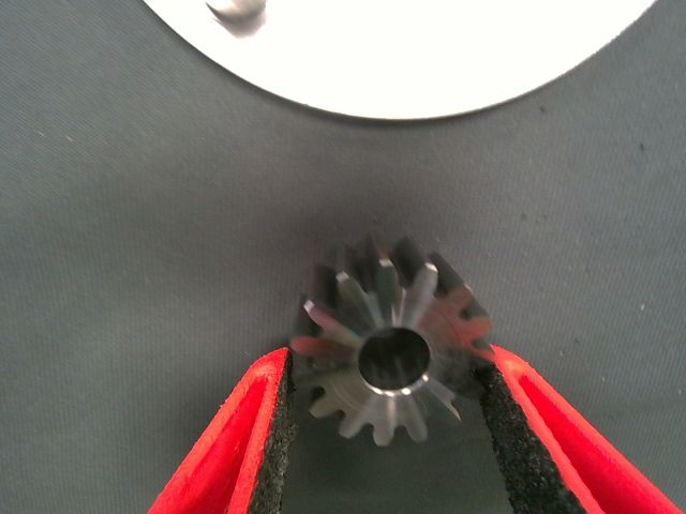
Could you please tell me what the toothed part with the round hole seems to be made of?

It seems to be made of shiny metal.

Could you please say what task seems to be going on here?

The gripper seems to be handling a gear, perhaps to fit it onto the pin on the white plate.

Judging from the image, how far is the dark planetary gear at (391, 343) from point (225, 256)? A rough figure will do.

Estimated: 5 centimetres.

distance camera the dark planetary gear at (391, 343)
A rough figure will do.

Roughly 9 centimetres.

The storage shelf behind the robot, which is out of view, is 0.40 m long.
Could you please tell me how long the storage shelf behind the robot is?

The storage shelf is 0.40 m long.

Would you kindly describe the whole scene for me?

A gripper with red and black fingers has a silvery gear with a central hole between its fingertips. Below is a dark grey surface, and at the top of the view is part of a round white plate with a metal pin on it.

